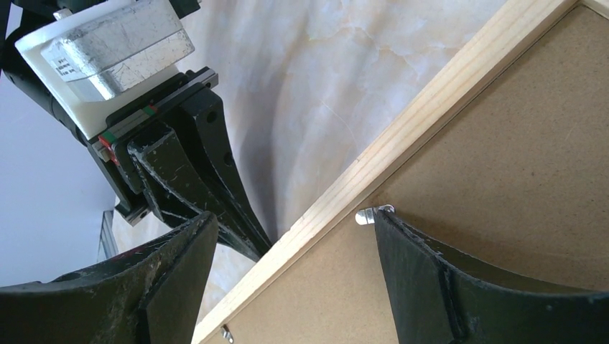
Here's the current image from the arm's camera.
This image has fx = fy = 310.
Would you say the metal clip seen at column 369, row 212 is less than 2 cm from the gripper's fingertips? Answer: no
